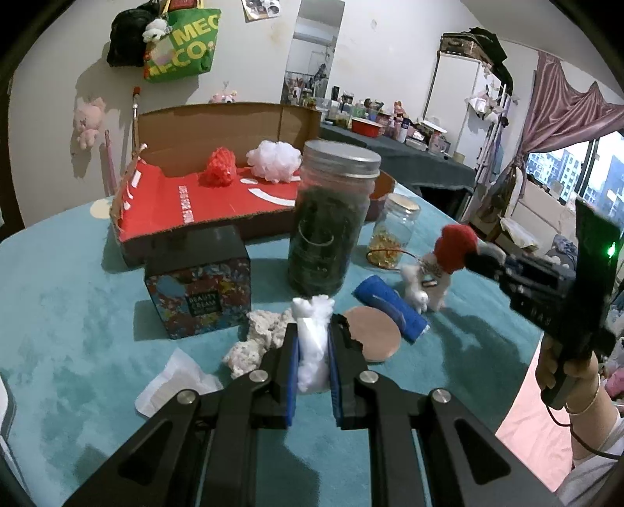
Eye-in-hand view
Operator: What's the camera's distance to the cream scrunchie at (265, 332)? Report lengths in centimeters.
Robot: 14.8 cm
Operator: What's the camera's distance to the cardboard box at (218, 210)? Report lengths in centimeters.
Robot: 29.1 cm
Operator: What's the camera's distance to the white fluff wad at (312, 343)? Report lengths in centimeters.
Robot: 11.0 cm
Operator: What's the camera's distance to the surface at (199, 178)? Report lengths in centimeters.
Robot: 36.9 cm
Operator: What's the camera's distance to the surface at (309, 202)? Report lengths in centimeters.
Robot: 16.2 cm
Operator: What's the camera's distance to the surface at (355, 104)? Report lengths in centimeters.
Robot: 130.1 cm
